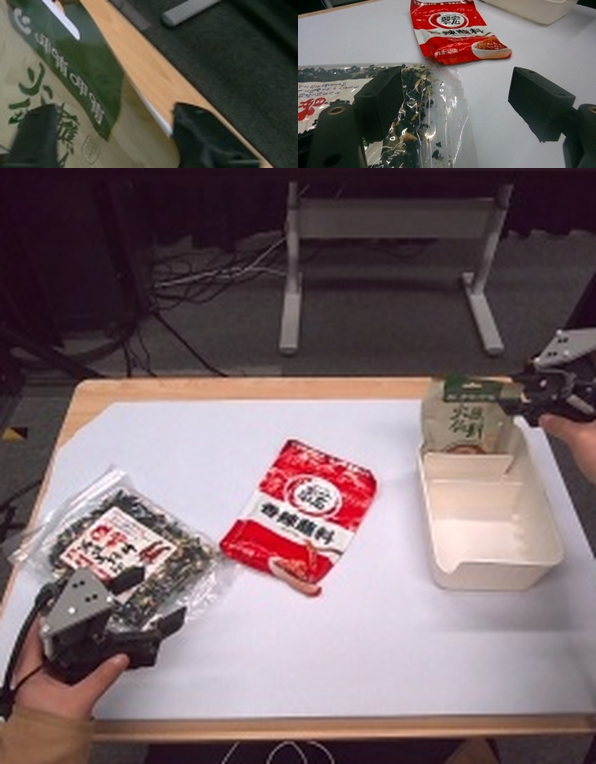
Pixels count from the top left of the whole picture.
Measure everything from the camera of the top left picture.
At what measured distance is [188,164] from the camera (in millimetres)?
91

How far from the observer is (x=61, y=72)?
0.13 meters

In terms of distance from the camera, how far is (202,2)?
1587mm

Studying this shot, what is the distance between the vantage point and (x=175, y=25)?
1451 millimetres

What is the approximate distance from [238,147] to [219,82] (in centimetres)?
137.0

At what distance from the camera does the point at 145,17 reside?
1.44m

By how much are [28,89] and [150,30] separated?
1.29 m

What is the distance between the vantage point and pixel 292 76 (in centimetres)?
164.3

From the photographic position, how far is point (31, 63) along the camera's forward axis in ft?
0.46

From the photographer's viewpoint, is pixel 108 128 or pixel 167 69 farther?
pixel 167 69

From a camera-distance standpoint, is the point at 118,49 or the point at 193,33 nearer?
the point at 118,49

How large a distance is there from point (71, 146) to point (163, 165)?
0.05 metres

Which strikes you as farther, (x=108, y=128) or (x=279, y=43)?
(x=279, y=43)

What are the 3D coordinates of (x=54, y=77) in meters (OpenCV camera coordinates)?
(-0.037, -0.003, 0.136)

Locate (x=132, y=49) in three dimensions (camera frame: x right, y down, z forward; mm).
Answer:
(-19, -36, 386)

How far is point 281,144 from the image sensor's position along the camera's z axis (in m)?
1.41

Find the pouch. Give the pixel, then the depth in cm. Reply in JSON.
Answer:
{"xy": [67, 100], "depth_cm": 13.6}

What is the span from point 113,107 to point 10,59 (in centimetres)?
5.5
